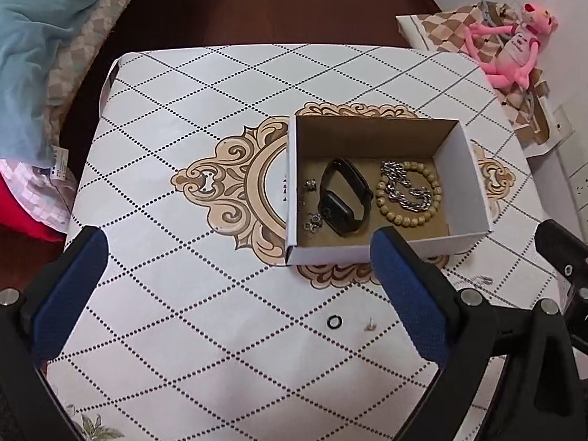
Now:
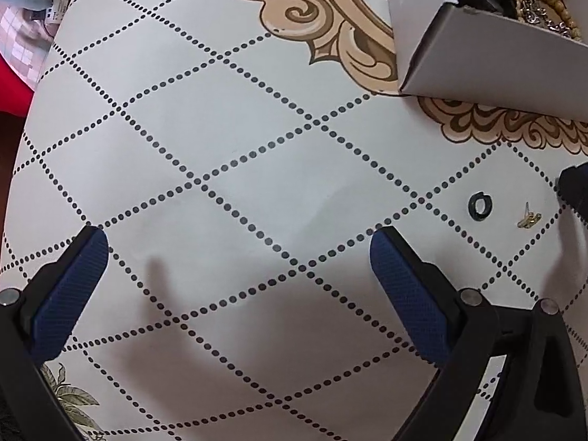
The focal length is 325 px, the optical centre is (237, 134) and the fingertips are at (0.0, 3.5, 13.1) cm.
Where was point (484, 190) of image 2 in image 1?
[337, 313]
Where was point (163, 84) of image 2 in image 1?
[153, 260]
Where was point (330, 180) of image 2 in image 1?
[245, 313]
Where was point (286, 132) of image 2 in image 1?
[222, 289]
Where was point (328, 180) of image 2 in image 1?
[244, 313]
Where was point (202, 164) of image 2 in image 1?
[178, 305]
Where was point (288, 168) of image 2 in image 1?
[223, 307]
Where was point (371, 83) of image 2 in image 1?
[269, 259]
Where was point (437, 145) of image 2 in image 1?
[307, 291]
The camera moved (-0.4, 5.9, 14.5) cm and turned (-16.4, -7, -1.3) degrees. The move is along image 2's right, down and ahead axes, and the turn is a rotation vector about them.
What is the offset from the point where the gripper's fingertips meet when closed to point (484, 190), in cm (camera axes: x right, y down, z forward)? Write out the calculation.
In image 1: (337, 313)
Lens distortion: too large to triangulate
Estimated depth ≈ 12.5 cm
Right of the camera ≈ 12.3 cm
Down from the camera ≈ 2.8 cm
Offset = (right, down, depth) - fingertips = (12.3, 2.8, 12.5) - (0.0, 3.5, 13.1) = (12.3, -0.7, -0.6) cm
Between the fingers? no
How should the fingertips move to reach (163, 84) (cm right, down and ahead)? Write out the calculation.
In image 1: (153, 260)
Lens distortion: too large to triangulate
Estimated depth ≈ 17.3 cm
Right of the camera = (x - centre x) × depth / focal length = (163 - 237) × 17.3 / 325 = -3.9 cm
Down from the camera = (y - centre y) × depth / focal length = (84 - 134) × 17.3 / 325 = -2.7 cm
Offset = (right, down, depth) - fingertips = (-3.9, -2.7, 17.3) - (0.0, 3.5, 13.1) = (-3.9, -6.2, 4.2) cm
Between the fingers? no
